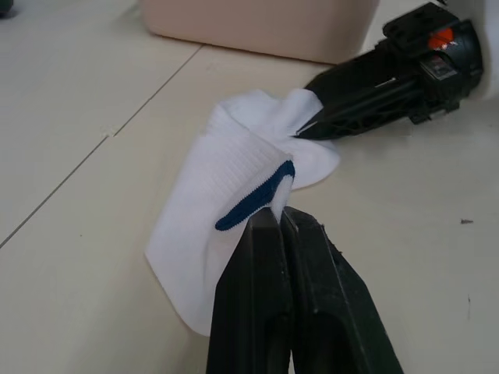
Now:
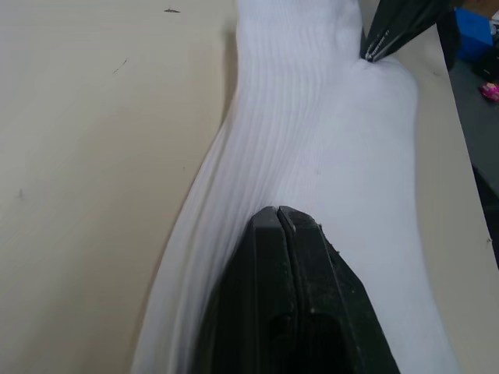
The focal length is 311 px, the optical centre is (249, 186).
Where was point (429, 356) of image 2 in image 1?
out of view
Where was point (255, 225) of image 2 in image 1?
on the gripper
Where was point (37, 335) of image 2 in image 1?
out of view
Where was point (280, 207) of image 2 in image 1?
moved
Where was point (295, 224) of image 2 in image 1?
on the gripper
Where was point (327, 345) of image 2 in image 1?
on the gripper
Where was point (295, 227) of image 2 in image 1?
on the gripper
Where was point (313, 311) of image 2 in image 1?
on the gripper
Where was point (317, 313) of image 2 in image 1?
on the gripper
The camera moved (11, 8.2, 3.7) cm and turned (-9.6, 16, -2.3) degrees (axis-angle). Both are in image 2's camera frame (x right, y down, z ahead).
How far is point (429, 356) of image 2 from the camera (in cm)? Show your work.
In image 1: out of view, so can't triangulate
Depth: about 8.2 cm
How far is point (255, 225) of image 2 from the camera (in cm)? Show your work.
In image 1: it moves with the camera, so can't triangulate
Depth: about 7.2 cm
